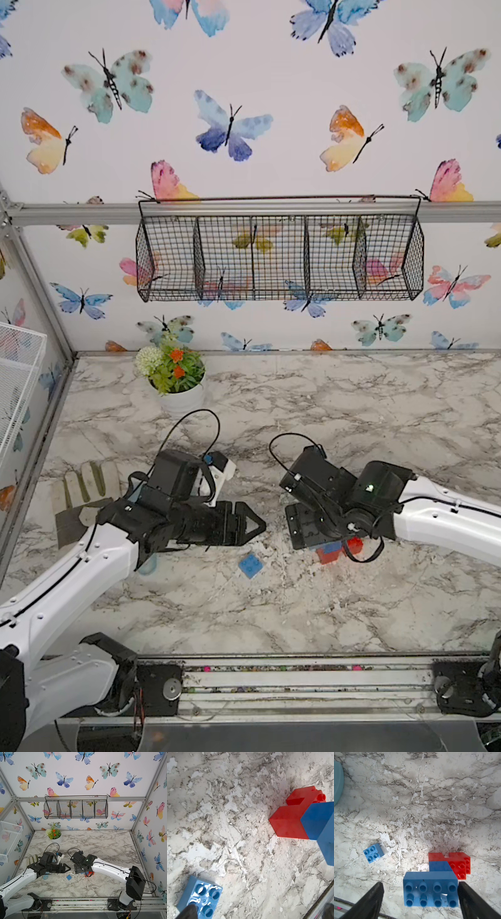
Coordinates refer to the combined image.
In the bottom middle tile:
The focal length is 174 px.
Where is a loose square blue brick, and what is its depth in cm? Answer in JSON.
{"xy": [201, 897], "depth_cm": 17.4}
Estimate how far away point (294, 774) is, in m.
0.30
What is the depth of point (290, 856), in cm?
29.0
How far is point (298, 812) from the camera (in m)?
0.23
